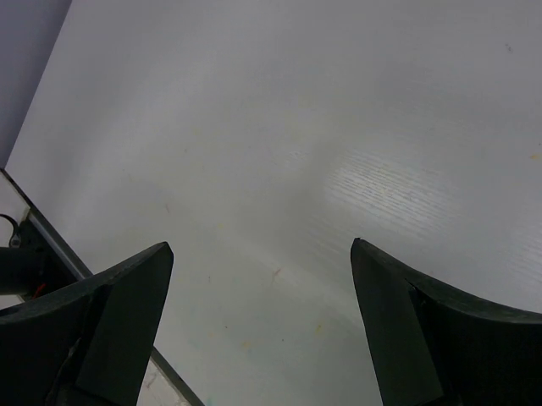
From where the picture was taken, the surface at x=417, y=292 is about 9 cm away.
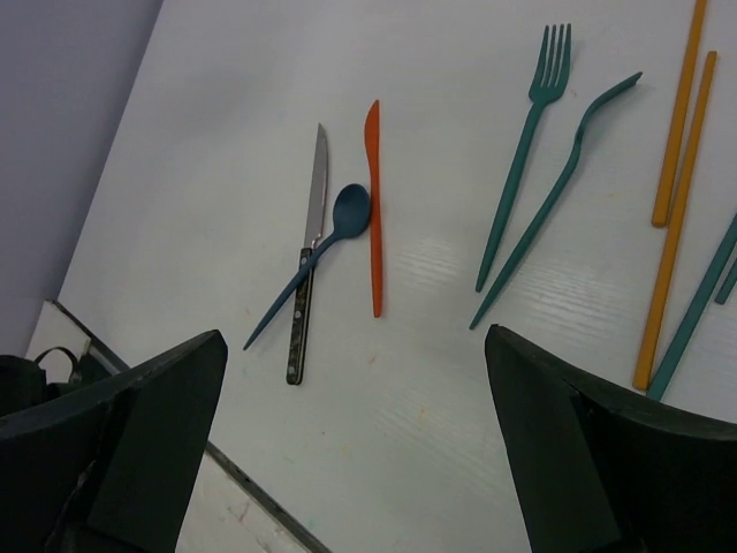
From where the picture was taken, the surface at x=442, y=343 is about 31 cm away.
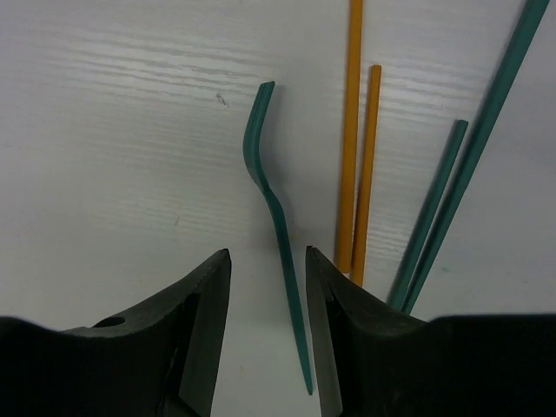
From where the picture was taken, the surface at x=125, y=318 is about 8 cm away.
